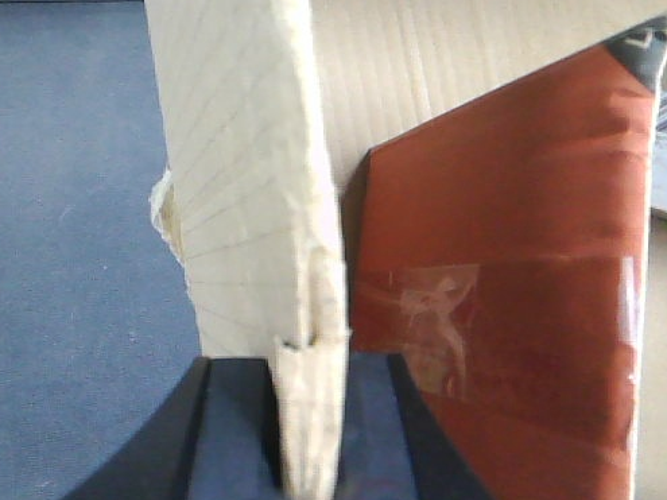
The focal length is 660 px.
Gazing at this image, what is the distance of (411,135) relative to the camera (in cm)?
22.7

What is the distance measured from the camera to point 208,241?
0.458 feet

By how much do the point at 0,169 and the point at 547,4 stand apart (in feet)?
1.562

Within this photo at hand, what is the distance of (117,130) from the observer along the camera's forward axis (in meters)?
0.612

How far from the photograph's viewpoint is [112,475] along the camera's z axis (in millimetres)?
76

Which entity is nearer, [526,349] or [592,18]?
[526,349]

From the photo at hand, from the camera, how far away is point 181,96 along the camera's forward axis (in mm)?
148

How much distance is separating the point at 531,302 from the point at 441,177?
0.053 m

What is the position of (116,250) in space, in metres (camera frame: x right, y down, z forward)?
(-0.183, 0.000, 0.555)

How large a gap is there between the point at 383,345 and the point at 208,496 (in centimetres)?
15.0

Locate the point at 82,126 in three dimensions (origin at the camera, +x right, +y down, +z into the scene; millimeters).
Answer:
(-237, -117, 612)

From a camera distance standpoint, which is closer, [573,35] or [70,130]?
[573,35]

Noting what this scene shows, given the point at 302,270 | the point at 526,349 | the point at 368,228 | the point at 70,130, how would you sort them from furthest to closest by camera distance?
the point at 70,130 → the point at 368,228 → the point at 526,349 → the point at 302,270

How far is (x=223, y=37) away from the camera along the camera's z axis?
0.343 feet

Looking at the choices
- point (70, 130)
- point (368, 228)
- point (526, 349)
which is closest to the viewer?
point (526, 349)

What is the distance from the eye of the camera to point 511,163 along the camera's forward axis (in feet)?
0.537

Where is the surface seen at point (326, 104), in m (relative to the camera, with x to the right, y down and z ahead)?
(-0.003, -0.061, 0.275)

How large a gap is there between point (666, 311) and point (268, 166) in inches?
10.74

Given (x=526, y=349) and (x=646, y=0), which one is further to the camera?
(x=646, y=0)

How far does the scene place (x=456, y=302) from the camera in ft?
0.597

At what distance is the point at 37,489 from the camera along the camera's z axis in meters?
0.493

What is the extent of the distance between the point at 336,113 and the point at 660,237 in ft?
0.525
